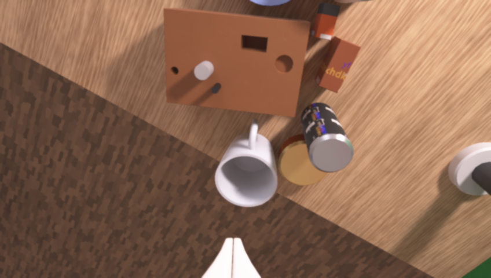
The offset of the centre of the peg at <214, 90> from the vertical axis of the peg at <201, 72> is 2.7 centimetres.
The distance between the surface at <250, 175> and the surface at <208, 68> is 22.6 centimetres.
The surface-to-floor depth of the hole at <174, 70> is 1.5 centimetres.
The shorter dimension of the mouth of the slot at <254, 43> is 1.8 centimetres.
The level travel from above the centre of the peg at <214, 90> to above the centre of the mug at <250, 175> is 14.4 centimetres.
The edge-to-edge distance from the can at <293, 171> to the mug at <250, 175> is 0.5 centimetres.
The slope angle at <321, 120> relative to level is 90 deg.
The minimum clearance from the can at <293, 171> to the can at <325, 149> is 0.4 centimetres.
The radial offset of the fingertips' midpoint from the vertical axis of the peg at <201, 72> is 7.6 centimetres.
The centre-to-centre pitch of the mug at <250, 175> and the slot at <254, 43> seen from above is 19.3 centimetres.
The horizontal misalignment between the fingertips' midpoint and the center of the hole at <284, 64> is 3.6 centimetres.
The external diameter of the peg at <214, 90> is 0.9 centimetres.
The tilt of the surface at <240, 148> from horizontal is 87 deg.
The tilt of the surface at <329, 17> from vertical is 90 deg.
